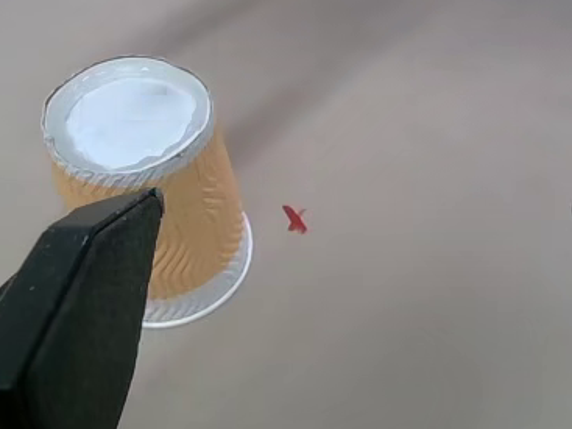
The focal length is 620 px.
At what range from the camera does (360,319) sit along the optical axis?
0.248 meters

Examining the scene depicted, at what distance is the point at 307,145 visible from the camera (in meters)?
0.297

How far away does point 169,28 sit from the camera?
345 mm

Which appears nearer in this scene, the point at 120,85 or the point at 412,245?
the point at 120,85

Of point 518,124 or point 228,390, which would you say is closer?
point 228,390

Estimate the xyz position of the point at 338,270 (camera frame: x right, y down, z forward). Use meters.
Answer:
(0.023, 0.023, 0.260)

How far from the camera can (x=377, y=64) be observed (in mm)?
329

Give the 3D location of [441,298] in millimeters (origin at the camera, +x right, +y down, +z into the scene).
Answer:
(64, 34, 252)

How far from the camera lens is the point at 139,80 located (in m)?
0.203

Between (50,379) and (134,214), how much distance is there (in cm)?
3.1

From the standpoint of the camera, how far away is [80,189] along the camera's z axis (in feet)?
0.639

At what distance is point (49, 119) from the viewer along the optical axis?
197 mm

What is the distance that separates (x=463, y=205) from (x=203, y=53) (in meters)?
0.161

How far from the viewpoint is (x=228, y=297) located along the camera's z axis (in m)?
0.253

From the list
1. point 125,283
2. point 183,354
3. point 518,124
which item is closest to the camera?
point 125,283

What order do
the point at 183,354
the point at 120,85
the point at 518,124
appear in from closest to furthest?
the point at 120,85, the point at 183,354, the point at 518,124

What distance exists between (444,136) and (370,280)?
91 millimetres

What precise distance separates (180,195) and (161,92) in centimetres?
3.4

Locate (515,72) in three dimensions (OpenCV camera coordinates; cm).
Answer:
(12.6, -7.8, 32.7)

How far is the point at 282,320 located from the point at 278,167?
0.251ft

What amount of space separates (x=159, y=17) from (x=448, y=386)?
251 millimetres

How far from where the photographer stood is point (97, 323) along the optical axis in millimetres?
75

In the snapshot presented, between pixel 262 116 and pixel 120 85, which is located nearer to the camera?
pixel 120 85
